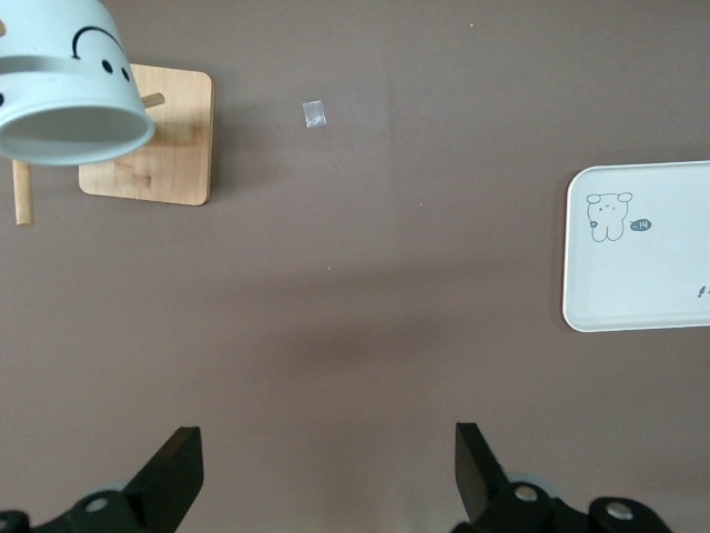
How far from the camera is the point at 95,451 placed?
61.8 cm

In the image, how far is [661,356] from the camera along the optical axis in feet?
1.956

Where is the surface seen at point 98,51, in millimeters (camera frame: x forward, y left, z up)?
(263, 161, 136)

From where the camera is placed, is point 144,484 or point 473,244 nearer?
point 144,484

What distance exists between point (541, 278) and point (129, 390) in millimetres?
590

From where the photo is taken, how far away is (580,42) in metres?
0.517

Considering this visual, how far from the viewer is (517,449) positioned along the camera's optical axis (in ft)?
2.039

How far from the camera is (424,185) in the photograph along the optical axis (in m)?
0.549

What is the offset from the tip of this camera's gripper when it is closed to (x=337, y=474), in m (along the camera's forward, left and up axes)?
(0.463, 0.020, -0.236)

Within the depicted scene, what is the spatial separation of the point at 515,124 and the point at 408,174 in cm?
14.6

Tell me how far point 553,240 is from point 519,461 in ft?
1.068

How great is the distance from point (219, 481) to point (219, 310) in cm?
26.1

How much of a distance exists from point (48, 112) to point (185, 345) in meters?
0.369

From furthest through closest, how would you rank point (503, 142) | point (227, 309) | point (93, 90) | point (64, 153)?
point (227, 309) → point (503, 142) → point (64, 153) → point (93, 90)

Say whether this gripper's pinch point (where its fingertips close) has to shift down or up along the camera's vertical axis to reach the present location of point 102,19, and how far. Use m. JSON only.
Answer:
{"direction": "up", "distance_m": 0.223}

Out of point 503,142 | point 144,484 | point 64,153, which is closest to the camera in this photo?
point 144,484

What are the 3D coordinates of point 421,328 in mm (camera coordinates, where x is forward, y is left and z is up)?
(585, -85, -77)

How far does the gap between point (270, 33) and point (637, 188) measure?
0.500m

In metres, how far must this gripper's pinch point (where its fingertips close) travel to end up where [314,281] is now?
0.413

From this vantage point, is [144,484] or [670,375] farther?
[670,375]

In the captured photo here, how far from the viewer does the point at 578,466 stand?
24.73 inches

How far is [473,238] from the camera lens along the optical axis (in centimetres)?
56.3

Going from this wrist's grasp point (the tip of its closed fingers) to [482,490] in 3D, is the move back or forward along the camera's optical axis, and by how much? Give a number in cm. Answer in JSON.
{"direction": "back", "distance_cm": 4.7}

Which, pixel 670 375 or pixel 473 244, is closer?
pixel 473 244

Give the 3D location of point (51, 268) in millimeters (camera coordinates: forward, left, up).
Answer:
(566, 407, 4)

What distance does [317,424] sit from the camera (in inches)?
24.09

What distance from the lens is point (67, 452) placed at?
24.30 inches
